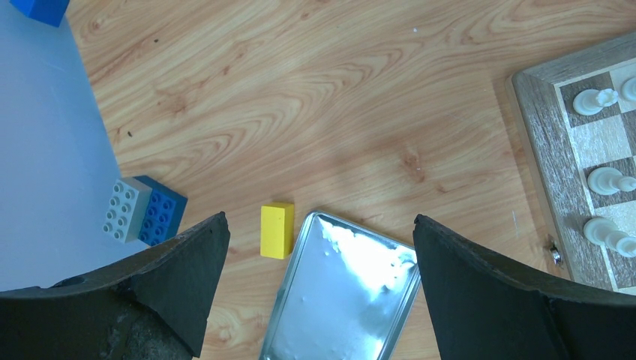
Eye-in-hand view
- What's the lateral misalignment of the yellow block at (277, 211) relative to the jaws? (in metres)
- left: 0.043 metres
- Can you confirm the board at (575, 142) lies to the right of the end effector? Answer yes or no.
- yes
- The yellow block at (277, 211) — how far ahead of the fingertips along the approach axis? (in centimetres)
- 9.0 centimetres
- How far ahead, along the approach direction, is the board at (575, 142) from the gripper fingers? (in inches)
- 3.5 inches
